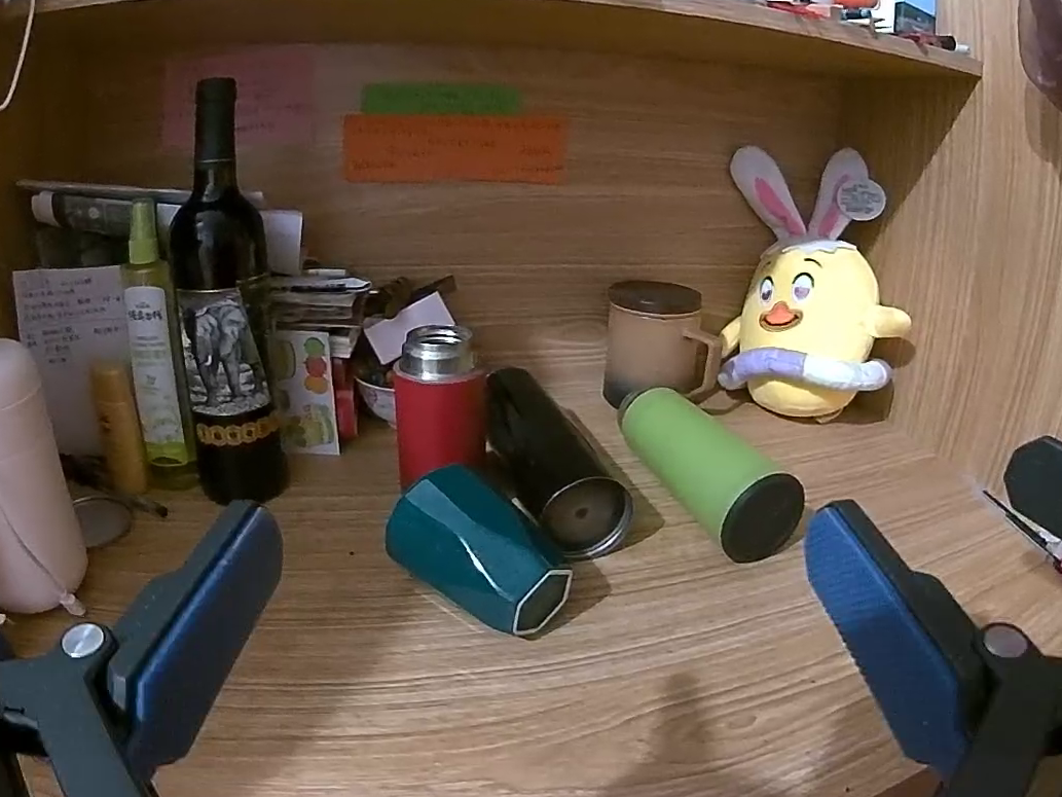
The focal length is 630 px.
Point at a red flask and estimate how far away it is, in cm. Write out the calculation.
Pixel: (440, 403)
Edge pixels: (395, 409), (486, 402)
Size in pixels = √((486 − 395)² + (409 − 402)²) = 91 px
Real size ≈ 5.9 cm
Distance from the camera = focal length × real size ÷ size in pixels = 630 × 5.9 ÷ 91 = 40.8 cm
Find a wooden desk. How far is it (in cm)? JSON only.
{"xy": [443, 743], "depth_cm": 24.1}
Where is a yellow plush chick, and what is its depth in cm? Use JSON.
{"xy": [813, 331], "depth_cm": 54.7}
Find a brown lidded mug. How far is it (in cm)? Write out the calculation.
Pixel: (654, 341)
Edge pixels: (606, 342), (719, 347)
Size in pixels = √((719 − 606)² + (347 − 342)²) = 113 px
Real size ≈ 10.7 cm
Distance from the camera = focal length × real size ÷ size in pixels = 630 × 10.7 ÷ 113 = 59.7 cm
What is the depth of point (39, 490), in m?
0.255
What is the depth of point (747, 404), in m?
0.639
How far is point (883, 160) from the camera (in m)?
0.575
